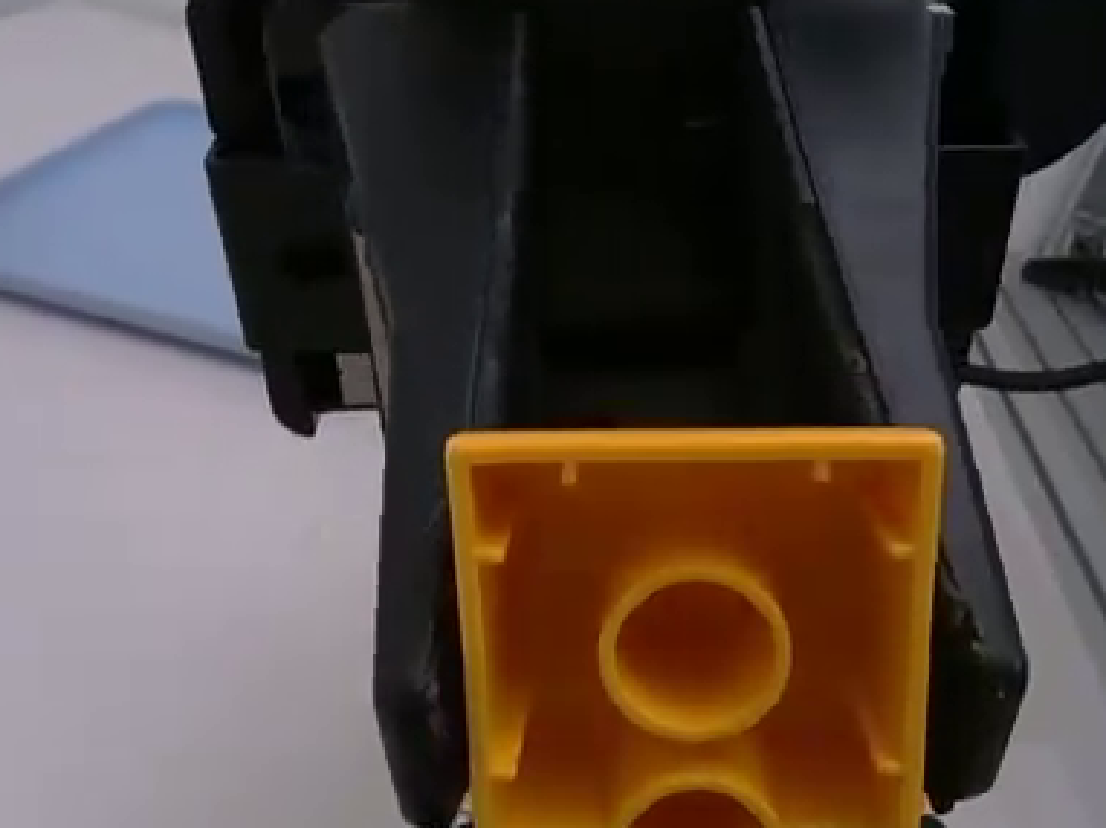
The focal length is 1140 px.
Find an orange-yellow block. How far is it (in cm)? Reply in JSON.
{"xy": [693, 606], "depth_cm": 8.0}
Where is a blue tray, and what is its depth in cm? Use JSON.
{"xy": [102, 230], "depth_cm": 53.1}
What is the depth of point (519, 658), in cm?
8.0
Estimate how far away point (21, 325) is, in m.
0.452
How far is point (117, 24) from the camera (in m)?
0.790
